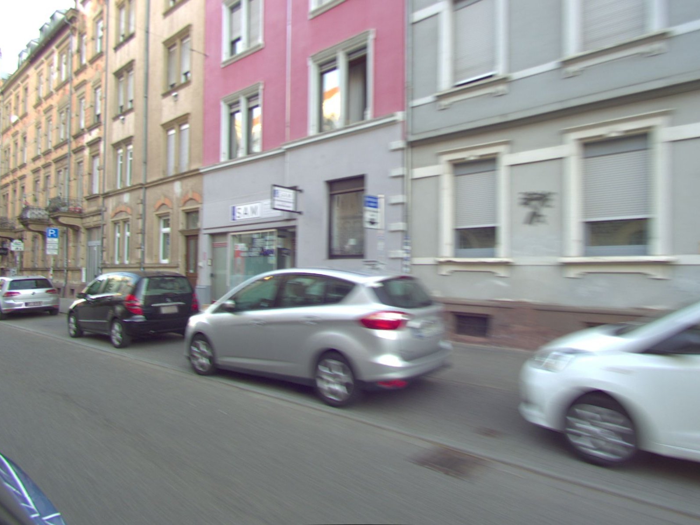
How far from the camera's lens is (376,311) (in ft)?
15.9

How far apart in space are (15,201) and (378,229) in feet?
114

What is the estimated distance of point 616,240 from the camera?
7747mm

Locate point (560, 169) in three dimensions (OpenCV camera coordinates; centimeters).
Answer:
(385, -164, 785)

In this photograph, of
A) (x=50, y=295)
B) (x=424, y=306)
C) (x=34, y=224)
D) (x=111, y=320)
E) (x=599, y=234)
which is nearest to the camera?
(x=424, y=306)

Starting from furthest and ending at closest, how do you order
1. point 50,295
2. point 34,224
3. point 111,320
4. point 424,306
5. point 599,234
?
point 34,224, point 50,295, point 111,320, point 599,234, point 424,306

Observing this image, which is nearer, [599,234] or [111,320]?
[599,234]

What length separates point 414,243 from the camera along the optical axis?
997 centimetres

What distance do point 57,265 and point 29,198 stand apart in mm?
7080

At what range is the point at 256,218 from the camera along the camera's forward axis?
13.9 metres

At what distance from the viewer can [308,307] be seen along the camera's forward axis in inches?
210

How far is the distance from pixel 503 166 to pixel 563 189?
1240mm

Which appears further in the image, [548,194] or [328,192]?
[328,192]

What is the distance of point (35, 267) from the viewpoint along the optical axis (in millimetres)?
30088

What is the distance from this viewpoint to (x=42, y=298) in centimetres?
1580

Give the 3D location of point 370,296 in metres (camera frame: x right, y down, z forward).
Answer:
(0.24, 0.37, 4.92)

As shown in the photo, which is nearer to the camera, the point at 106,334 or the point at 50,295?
the point at 106,334

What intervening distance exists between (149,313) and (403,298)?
6.39m

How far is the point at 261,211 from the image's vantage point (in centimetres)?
1361

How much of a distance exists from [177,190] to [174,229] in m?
1.47

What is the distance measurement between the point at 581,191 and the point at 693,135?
5.75 feet

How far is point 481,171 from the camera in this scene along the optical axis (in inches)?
357

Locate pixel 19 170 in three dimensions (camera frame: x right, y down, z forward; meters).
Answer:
(-24.16, -6.52, 32.63)
